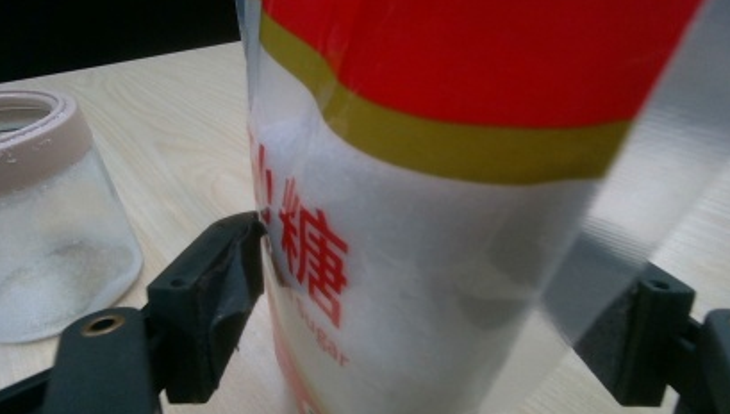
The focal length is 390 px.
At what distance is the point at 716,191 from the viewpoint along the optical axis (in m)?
0.276

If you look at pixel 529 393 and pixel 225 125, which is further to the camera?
pixel 225 125

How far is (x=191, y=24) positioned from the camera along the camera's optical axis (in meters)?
0.606

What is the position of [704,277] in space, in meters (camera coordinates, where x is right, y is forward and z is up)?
(0.182, 0.209, -0.038)

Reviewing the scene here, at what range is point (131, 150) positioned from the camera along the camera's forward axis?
12.92 inches

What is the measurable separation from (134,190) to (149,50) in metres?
0.413

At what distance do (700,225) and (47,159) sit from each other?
348 mm

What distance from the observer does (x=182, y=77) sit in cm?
49.0

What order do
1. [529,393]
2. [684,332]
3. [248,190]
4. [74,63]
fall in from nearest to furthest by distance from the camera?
[684,332]
[529,393]
[248,190]
[74,63]

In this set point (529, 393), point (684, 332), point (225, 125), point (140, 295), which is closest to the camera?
point (684, 332)

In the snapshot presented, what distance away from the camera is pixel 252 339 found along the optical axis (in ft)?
0.579

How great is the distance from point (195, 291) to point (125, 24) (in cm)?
64.3

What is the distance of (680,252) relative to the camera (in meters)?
0.225

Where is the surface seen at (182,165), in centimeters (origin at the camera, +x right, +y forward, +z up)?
(-14.6, 30.9, 3.4)

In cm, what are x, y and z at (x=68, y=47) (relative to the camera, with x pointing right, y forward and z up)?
(-40.5, 52.2, 21.9)

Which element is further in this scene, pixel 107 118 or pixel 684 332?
pixel 107 118

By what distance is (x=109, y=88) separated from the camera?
0.458 metres

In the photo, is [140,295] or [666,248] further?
[666,248]

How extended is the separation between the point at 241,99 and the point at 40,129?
295 millimetres

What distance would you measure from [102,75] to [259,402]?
0.518 m

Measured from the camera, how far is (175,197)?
0.889 ft

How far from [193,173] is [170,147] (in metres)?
0.059

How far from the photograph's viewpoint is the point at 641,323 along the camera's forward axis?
2.65 inches
